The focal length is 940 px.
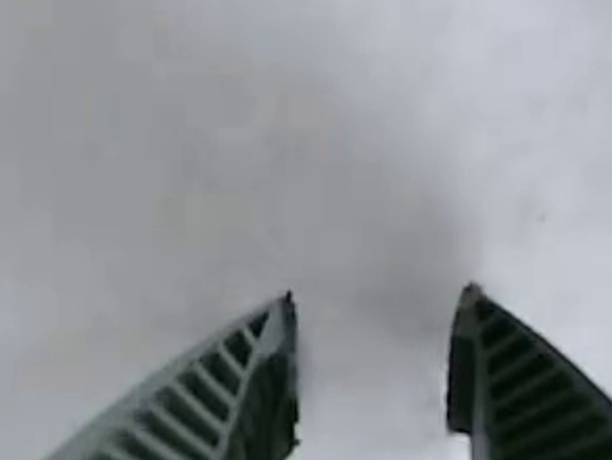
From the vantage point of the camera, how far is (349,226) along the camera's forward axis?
136 mm

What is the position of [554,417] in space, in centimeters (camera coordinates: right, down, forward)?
(2.7, 2.0, 10.2)

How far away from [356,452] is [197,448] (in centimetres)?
4.6

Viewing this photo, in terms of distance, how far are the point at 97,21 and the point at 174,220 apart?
0.031 metres

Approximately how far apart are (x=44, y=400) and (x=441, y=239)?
0.210 feet

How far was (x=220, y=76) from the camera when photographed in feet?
0.447

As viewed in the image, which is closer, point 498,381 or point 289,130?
point 498,381

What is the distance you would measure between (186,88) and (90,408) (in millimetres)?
50

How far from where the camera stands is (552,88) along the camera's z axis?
12.9 cm

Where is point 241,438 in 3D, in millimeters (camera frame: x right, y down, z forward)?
(-7, 22, 103)

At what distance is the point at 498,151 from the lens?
0.131 m

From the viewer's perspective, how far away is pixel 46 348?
145mm

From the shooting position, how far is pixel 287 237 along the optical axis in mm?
137

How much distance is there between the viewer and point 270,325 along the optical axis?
0.393 ft

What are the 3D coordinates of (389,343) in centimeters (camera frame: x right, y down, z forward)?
(1.2, 1.6, 13.7)

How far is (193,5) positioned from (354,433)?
0.066 meters

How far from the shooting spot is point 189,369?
0.110 meters

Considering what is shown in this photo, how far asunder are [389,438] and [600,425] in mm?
44

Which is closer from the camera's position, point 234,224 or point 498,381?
point 498,381

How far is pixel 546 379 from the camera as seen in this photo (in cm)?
10.7

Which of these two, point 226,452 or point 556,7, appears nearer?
point 226,452
